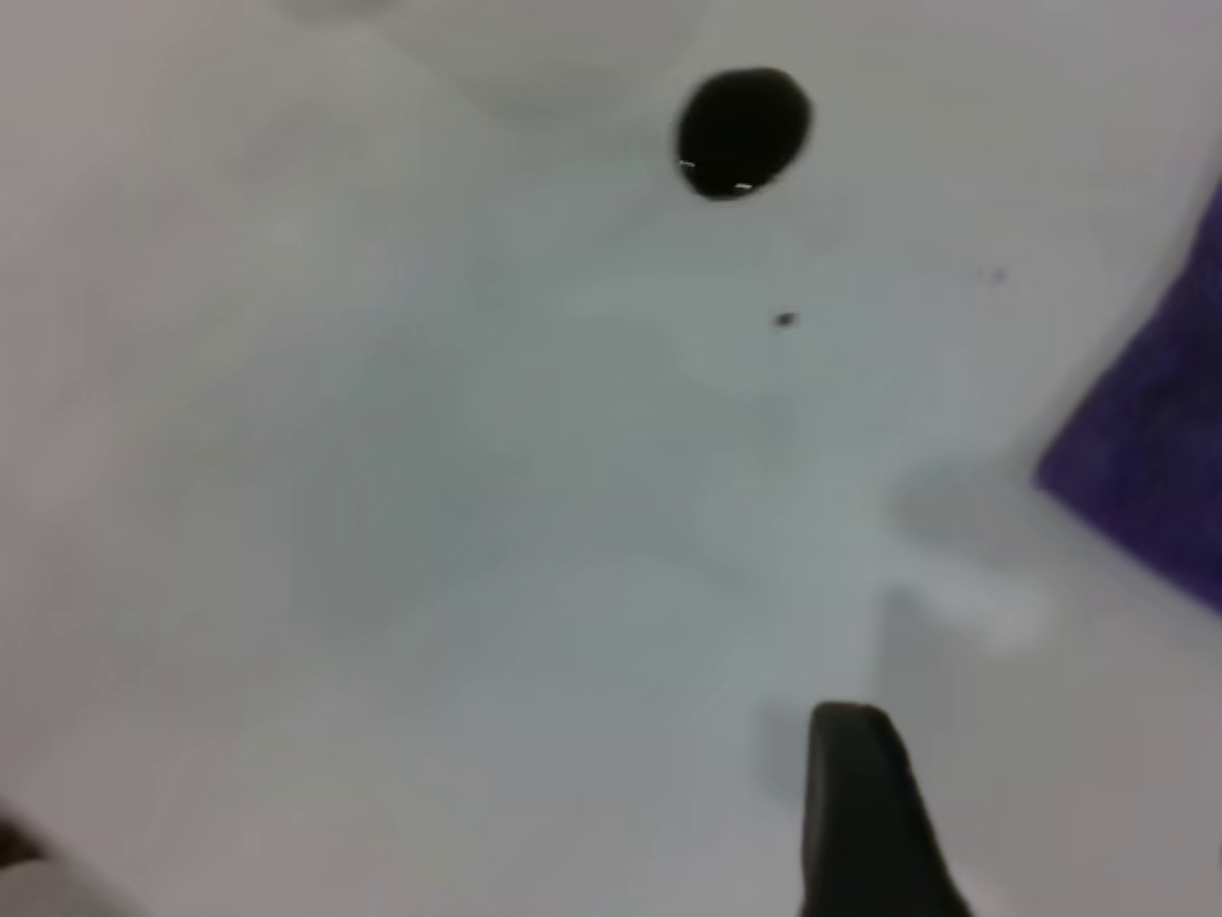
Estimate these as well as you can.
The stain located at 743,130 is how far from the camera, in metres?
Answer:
0.325 metres.
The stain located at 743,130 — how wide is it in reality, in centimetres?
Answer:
3.7 centimetres.
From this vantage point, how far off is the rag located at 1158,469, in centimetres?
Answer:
29.1 centimetres.
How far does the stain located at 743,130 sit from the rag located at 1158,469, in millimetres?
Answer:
140 millimetres.
